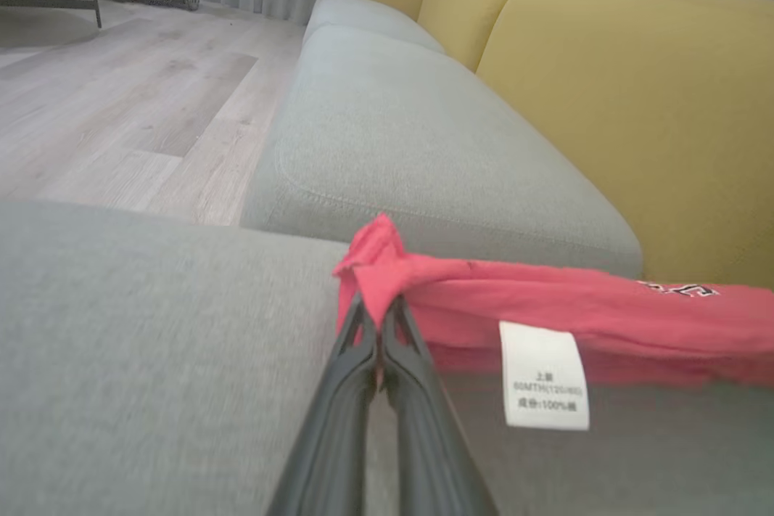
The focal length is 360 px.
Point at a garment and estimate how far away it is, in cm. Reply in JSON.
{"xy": [565, 302], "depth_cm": 12.6}
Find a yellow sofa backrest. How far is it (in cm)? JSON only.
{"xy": [674, 117], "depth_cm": 53.2}
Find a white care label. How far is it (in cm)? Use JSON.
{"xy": [545, 374], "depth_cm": 10.8}
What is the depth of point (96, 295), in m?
0.180
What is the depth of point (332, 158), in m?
0.416
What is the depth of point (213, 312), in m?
0.188
